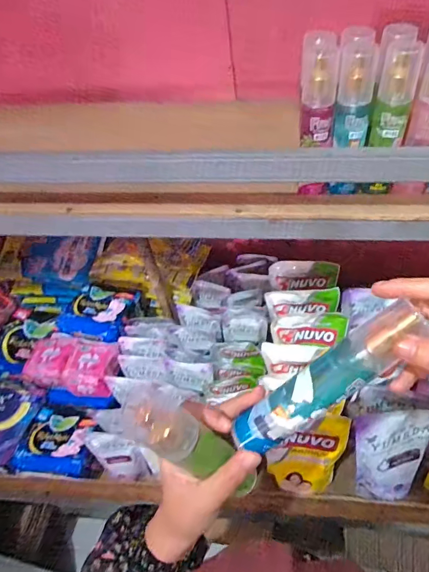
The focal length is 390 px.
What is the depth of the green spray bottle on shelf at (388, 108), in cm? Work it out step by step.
Edges: (404, 40), (375, 194)
True size ≈ 17.2 cm
Size in pixels = √((404 - 375)² + (194 - 40)²) = 157 px
Distance from the camera = focal length · true size / size in pixels = 390 · 17.2 / 157 = 42.7 cm
